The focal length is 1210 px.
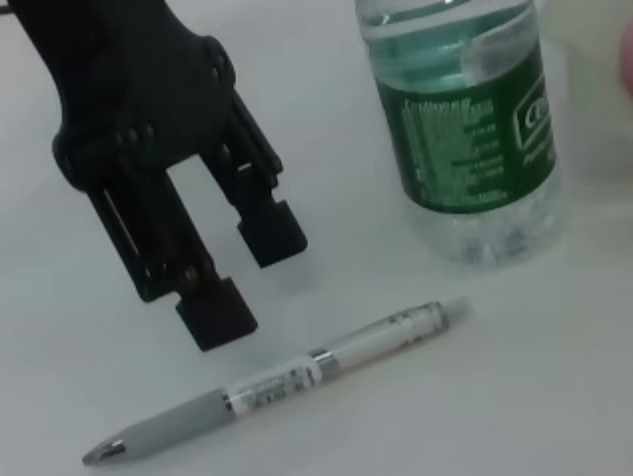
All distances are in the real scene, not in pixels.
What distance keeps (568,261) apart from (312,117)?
0.17m

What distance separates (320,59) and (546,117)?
20.4cm

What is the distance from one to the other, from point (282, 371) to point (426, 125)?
0.331ft

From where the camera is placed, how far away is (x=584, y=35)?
487mm

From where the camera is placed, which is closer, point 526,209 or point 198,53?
point 198,53

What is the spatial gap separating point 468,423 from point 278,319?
98 mm

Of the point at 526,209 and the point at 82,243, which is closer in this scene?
the point at 526,209

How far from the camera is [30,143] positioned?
625 millimetres

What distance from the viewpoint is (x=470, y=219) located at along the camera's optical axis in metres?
0.45

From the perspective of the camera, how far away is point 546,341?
42.5 cm

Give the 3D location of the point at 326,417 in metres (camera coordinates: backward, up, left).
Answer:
(-0.422, -0.063, -0.004)

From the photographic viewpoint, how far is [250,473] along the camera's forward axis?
411 mm

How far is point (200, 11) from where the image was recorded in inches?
27.39

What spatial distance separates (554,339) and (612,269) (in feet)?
0.13

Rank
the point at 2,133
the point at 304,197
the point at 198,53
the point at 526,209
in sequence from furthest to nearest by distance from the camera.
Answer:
1. the point at 2,133
2. the point at 304,197
3. the point at 526,209
4. the point at 198,53

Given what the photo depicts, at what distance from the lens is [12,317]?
514 millimetres

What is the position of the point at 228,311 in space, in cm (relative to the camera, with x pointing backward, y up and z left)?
(-39.3, -2.4, 2.9)

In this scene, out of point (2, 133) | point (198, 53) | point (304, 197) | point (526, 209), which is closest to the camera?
point (198, 53)

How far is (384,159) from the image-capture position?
21.11 inches

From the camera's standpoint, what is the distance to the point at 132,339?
18.97 inches

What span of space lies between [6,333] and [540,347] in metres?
0.22

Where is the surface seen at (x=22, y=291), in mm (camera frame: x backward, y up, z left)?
(-526, -23, 127)
